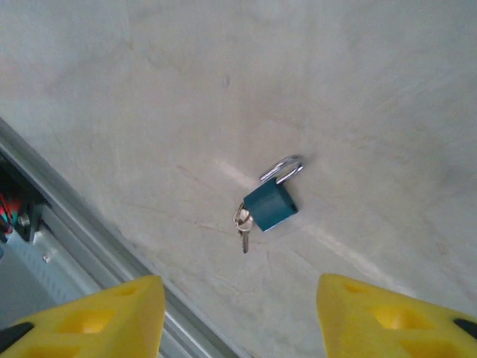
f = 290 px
The left/right displacement of the padlock relative to the tool tip is 18 millimeters right.
Moving straight along its axis, the tool tip reaches the level of the padlock after 77 millimeters.
